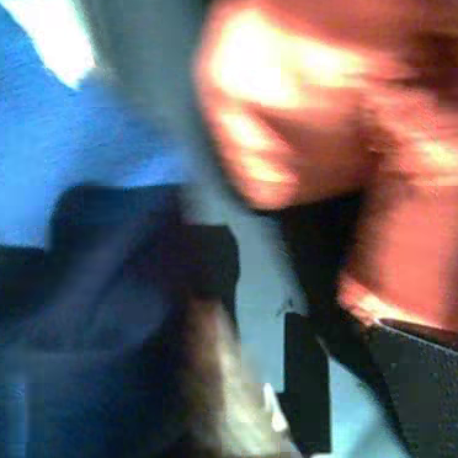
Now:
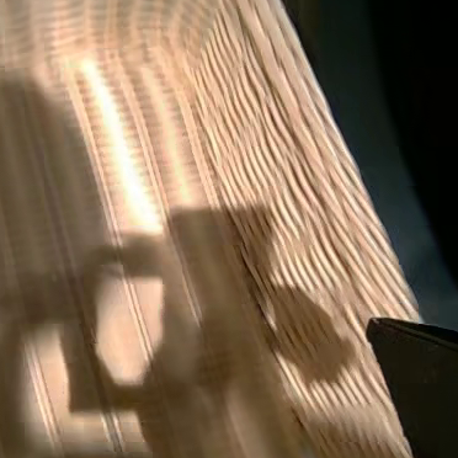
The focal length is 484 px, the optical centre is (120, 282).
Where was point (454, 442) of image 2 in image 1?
on the gripper
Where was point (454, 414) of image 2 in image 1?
on the gripper
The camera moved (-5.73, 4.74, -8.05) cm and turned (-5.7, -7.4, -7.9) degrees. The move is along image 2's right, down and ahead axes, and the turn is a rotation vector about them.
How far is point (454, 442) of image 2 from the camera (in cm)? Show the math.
In image 1: it moves with the camera, so can't triangulate
Depth ≈ 7.8 cm
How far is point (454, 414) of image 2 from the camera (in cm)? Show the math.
In image 1: it moves with the camera, so can't triangulate
Depth ≈ 7.8 cm
